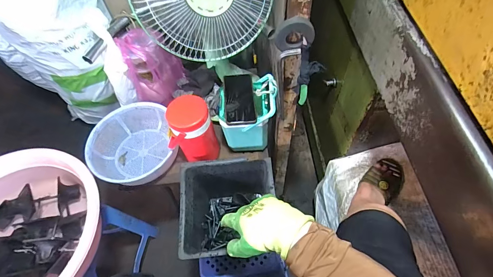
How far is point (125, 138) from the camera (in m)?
0.82
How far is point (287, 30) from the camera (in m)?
0.51
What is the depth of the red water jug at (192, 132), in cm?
77.7
